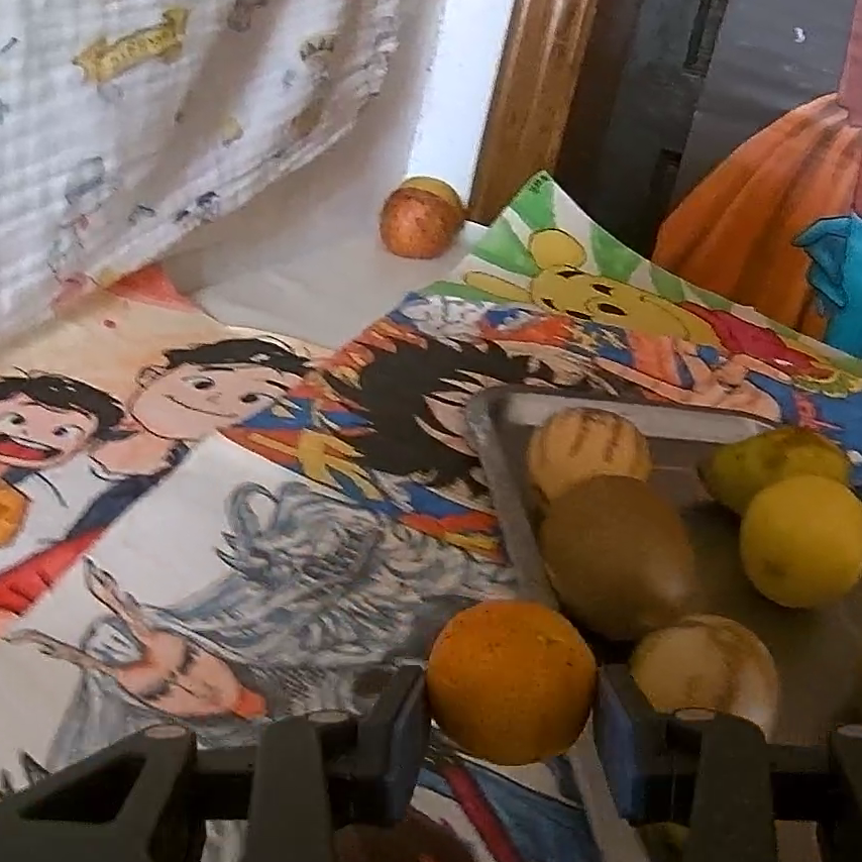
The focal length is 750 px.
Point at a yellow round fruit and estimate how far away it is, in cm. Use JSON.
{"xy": [804, 529], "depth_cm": 28.5}
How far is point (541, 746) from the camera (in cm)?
14.1
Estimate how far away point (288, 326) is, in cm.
43.9
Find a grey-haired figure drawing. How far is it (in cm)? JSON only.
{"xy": [328, 594], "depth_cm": 24.8}
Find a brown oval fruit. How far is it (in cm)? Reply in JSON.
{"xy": [619, 557], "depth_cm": 24.6}
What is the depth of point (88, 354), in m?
0.339
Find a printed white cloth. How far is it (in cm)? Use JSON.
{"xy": [2, 46], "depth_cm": 20.1}
